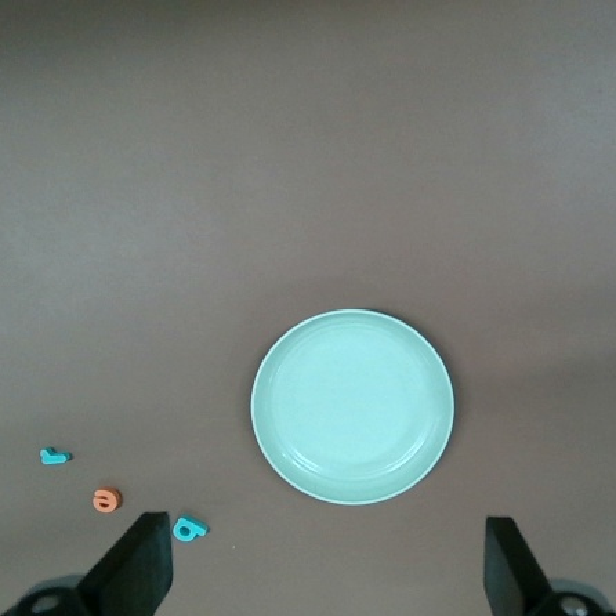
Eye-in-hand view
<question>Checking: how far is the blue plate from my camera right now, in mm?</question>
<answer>Roughly 541 millimetres.</answer>
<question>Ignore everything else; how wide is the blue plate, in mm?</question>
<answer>Roughly 198 millimetres.</answer>
